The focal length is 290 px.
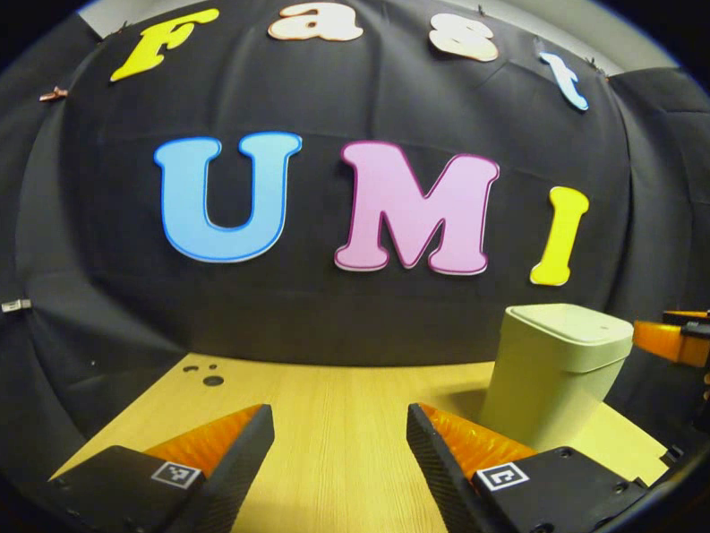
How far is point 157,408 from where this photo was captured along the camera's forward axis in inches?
17.15

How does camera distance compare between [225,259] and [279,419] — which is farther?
[225,259]

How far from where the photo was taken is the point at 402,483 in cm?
32.9

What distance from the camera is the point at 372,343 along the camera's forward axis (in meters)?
0.694

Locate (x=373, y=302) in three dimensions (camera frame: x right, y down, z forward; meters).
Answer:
(0.045, 0.095, 0.667)

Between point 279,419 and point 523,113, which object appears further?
point 523,113

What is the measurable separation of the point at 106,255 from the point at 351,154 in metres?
0.685

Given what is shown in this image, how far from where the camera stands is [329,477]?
342 mm

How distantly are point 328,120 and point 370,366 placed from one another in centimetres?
72.3

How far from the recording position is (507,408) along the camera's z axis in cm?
38.9

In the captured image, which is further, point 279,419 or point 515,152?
point 515,152

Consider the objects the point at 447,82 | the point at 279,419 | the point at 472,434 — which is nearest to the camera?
the point at 472,434

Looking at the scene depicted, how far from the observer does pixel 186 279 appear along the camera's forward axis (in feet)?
1.982

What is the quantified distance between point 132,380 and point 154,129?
2.574 ft

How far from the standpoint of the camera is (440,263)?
25.58 inches

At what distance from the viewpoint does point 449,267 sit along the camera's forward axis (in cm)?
65.3

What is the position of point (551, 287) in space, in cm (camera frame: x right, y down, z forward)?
(55.9, 5.9, 67.7)

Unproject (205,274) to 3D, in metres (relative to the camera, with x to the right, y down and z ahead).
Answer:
(-0.351, 0.018, 0.610)

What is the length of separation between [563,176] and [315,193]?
68.3cm

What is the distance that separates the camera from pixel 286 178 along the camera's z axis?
1.939 ft

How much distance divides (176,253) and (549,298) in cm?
99.0

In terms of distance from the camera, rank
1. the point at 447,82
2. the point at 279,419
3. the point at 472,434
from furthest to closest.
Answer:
the point at 447,82 → the point at 279,419 → the point at 472,434

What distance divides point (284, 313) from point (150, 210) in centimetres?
43.6
